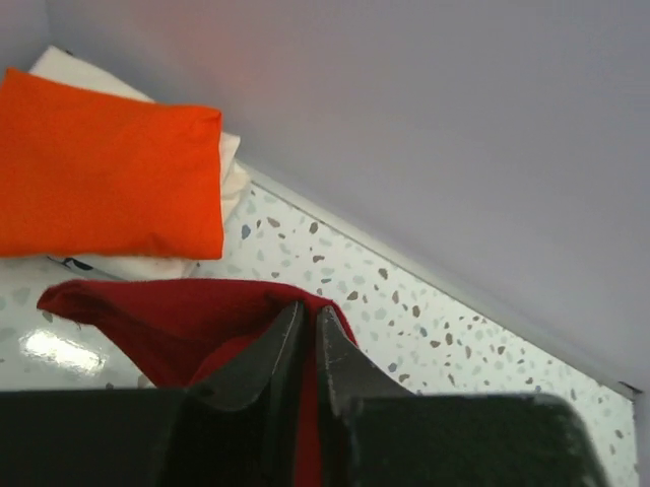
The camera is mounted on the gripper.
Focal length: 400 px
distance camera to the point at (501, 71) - 358 mm.
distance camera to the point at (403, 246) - 628 mm.
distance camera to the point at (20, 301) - 395 mm.
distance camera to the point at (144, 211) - 398 mm.
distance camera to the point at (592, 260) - 525 mm.
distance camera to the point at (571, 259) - 536 mm.
